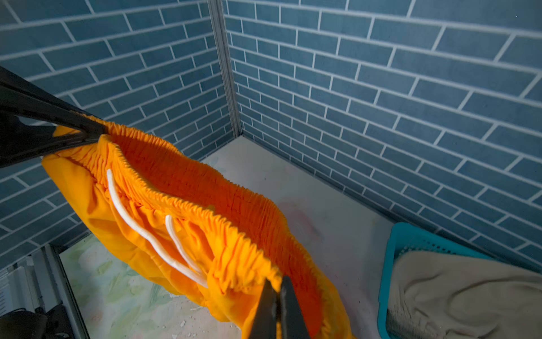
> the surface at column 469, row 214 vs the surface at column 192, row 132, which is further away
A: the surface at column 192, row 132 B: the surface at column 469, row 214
A: the surface at column 192, row 132
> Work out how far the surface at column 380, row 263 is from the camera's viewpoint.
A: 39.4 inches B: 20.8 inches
B: 20.8 inches
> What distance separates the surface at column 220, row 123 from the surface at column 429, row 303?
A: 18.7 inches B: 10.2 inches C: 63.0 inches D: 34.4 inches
D: 34.4 inches
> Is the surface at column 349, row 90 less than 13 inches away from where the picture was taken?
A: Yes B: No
B: No
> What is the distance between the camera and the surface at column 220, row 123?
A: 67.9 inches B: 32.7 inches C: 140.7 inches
B: 32.7 inches
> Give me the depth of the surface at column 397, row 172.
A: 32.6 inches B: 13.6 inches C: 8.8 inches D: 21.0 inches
D: 21.0 inches
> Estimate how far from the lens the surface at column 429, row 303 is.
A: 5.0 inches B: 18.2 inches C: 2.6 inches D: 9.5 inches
B: 18.2 inches
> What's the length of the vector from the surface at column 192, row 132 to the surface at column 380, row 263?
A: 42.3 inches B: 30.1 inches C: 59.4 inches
B: 30.1 inches
